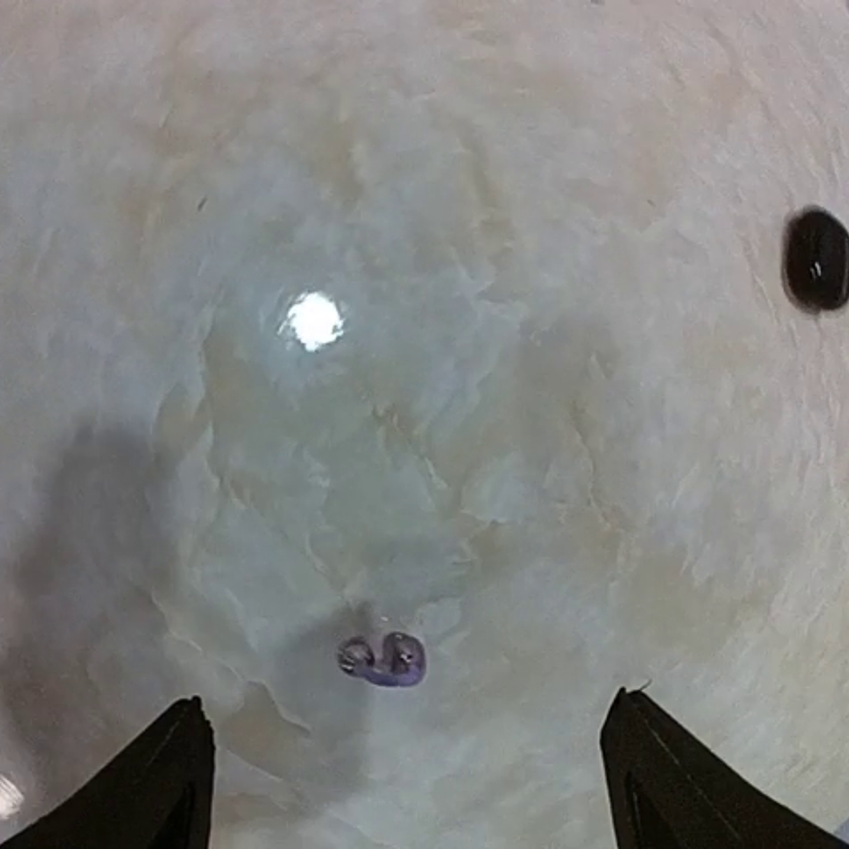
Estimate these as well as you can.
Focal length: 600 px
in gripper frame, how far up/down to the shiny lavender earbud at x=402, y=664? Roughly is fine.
down by 8 cm
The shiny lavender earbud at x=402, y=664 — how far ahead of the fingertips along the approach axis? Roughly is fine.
about 9 cm
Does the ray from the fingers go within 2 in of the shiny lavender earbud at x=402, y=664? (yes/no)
no
